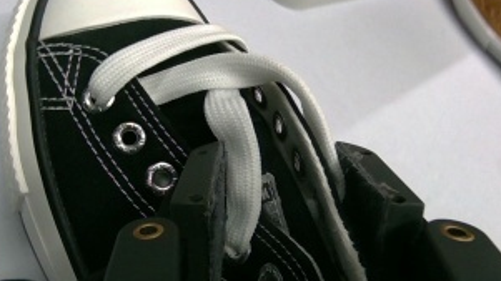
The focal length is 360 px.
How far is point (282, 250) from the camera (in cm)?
8.3
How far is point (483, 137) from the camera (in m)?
0.271
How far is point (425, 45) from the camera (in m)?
0.307
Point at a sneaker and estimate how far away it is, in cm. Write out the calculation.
Pixel: (138, 85)
Edges: (17, 204), (324, 123)
Apparent span = sqrt((324 - 17)**2 + (204 - 123)**2) = 318 px
Physical span ~ 9.2 cm
Distance from the camera = focal length * physical span / apparent span = 360 * 9.2 / 318 = 10.4 cm
